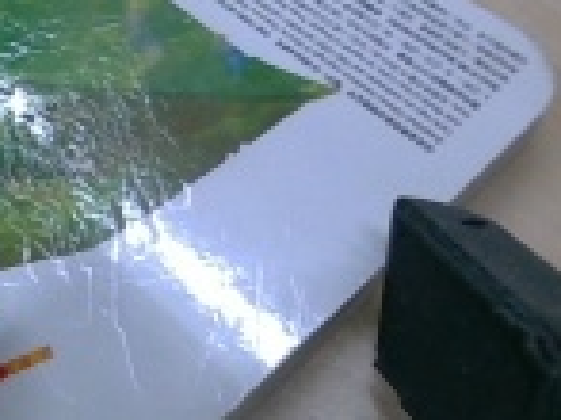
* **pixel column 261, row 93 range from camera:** 0.129 meters
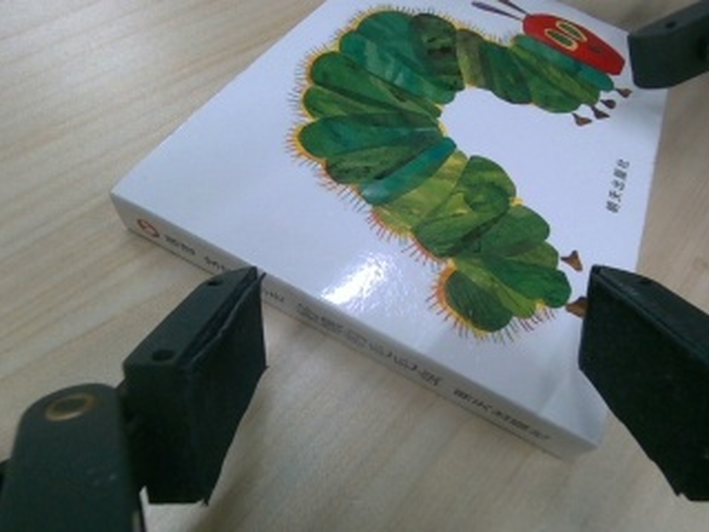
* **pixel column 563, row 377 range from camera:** 0.112 meters
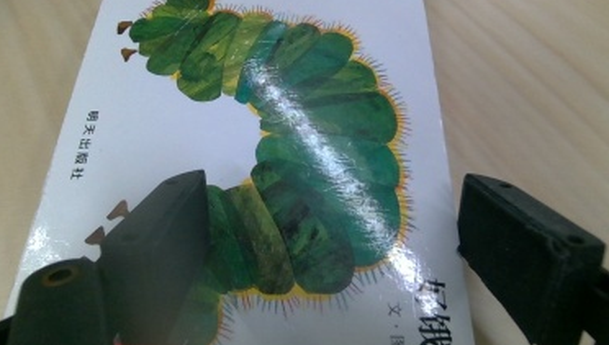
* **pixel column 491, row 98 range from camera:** 0.133 meters
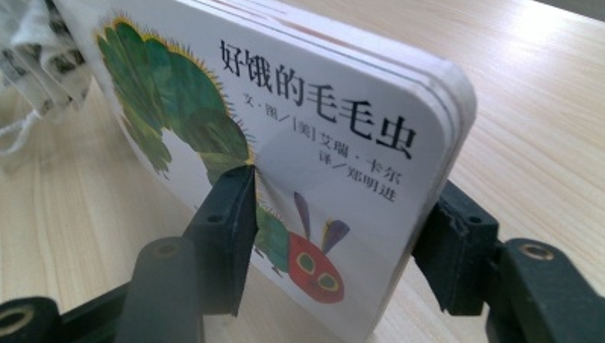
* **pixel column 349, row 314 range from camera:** 0.109 meters
